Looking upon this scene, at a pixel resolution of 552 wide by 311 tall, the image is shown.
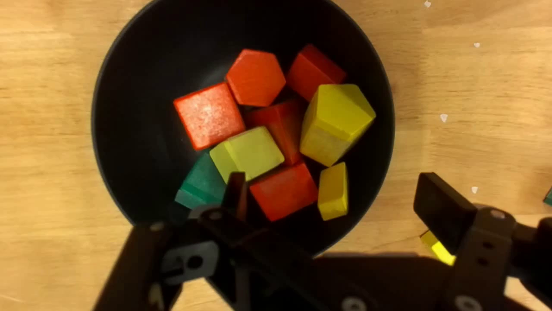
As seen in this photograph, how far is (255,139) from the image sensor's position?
0.204 m

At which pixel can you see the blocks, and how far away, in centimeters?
[248,153], 19.8 centimeters

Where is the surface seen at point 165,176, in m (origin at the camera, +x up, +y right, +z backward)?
(-0.014, -0.080, -0.227)

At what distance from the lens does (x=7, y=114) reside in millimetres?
232

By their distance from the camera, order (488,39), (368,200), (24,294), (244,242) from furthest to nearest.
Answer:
(24,294)
(488,39)
(368,200)
(244,242)

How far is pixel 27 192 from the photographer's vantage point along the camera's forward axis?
0.804 ft

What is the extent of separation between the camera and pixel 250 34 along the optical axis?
21.5cm

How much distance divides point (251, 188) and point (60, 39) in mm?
171

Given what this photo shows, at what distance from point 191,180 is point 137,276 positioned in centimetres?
12.8

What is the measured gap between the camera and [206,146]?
21.2 centimetres

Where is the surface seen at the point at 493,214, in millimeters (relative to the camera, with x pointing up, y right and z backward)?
(-21, 79, -116)

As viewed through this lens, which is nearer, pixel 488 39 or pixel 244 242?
pixel 244 242

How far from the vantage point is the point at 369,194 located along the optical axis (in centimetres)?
19.5

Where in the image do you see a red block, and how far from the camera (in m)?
[283, 189], 0.213 m

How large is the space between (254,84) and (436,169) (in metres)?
0.168

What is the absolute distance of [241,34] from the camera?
21.6cm

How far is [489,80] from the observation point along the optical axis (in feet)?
0.820

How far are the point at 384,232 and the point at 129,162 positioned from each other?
0.208 m

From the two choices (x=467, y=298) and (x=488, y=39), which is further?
(x=488, y=39)

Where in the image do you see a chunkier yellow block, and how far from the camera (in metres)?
(338, 118), 0.185 metres

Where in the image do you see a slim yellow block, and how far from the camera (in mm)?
(333, 191), 200 mm
